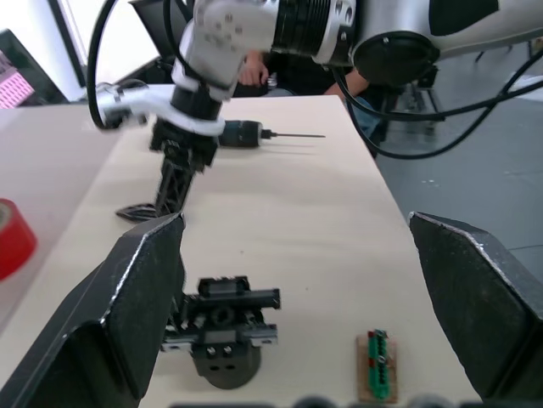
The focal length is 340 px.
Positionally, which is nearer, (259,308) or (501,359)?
(501,359)

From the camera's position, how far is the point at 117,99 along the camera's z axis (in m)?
0.31

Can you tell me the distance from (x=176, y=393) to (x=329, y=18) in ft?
0.99

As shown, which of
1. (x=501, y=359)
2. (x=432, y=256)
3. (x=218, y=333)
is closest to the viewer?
(x=501, y=359)

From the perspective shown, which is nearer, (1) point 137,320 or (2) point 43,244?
(1) point 137,320

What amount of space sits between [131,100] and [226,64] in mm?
101

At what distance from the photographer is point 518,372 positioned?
0.195 feet

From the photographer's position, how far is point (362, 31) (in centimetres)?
26.1

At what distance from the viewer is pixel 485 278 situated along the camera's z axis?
6.7 cm

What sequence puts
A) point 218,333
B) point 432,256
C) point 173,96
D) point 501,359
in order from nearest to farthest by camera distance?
1. point 501,359
2. point 432,256
3. point 218,333
4. point 173,96

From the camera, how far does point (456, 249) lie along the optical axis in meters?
0.08

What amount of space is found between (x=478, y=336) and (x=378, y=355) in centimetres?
19.5

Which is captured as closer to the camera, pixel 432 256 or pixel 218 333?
pixel 432 256

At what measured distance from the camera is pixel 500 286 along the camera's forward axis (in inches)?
2.49

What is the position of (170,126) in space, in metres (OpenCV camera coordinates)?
(-0.093, -0.073, 0.314)

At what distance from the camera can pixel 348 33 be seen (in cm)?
26.5

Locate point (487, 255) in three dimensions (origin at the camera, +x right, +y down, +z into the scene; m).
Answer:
(0.046, 0.011, 0.069)

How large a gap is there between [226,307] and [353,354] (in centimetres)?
10.4

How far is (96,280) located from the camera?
6.5cm

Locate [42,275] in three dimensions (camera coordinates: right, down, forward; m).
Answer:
(-0.225, 0.071, 0.328)

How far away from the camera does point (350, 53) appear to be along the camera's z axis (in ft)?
0.91

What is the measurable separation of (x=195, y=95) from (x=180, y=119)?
2.6 cm

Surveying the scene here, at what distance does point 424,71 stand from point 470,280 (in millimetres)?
256
